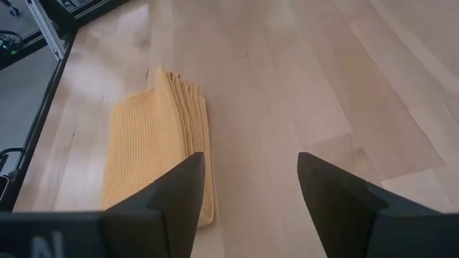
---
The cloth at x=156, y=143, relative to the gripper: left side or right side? left
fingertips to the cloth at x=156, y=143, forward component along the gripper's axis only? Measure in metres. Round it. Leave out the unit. 0.15
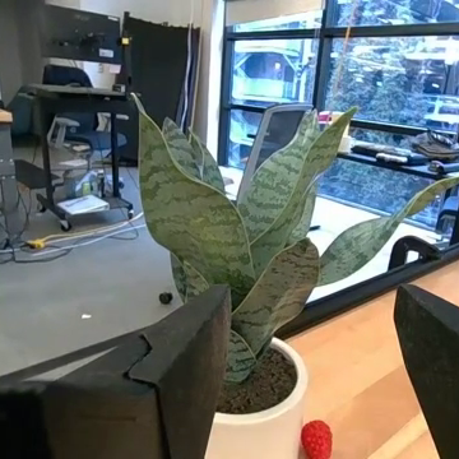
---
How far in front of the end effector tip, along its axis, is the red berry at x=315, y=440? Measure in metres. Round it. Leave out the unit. 0.14
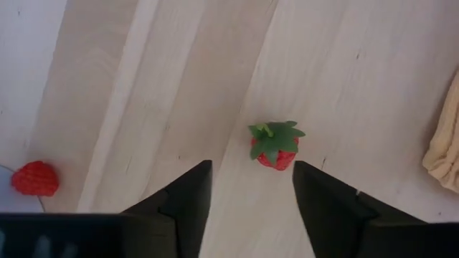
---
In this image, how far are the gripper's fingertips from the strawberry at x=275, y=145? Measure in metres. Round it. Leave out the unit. 0.04
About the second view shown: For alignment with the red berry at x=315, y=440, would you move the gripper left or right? right
